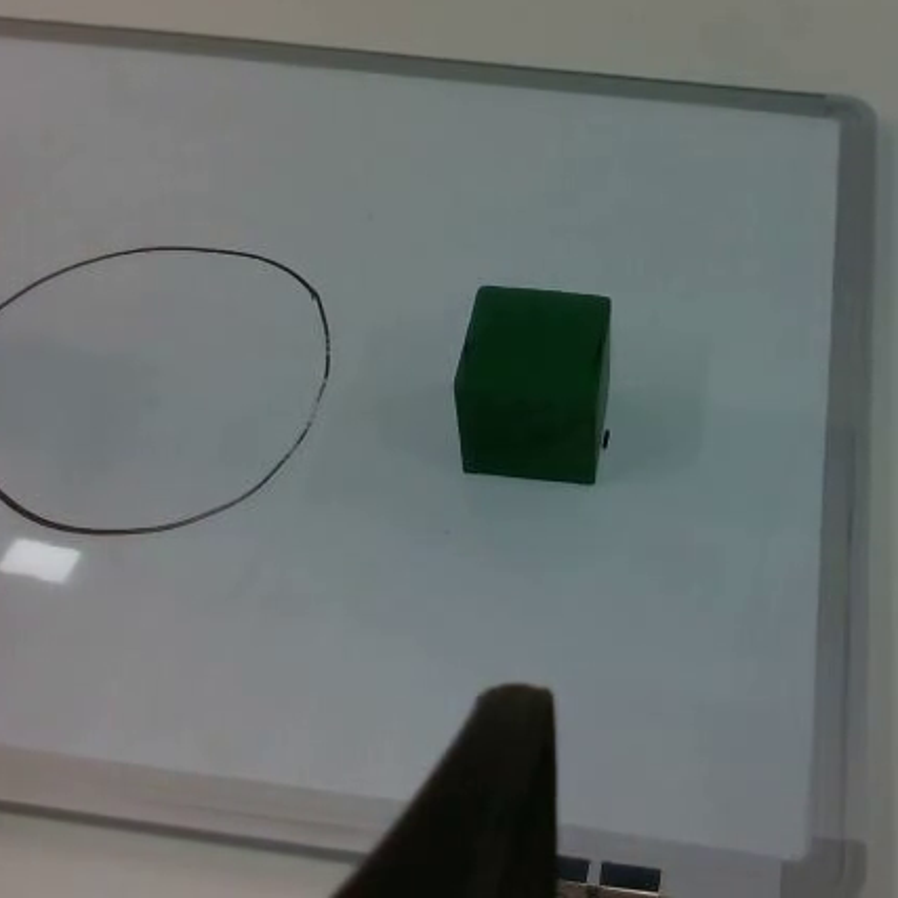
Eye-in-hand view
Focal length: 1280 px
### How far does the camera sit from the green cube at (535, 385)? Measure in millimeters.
430 millimeters

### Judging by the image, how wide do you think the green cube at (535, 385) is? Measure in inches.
2.0 inches

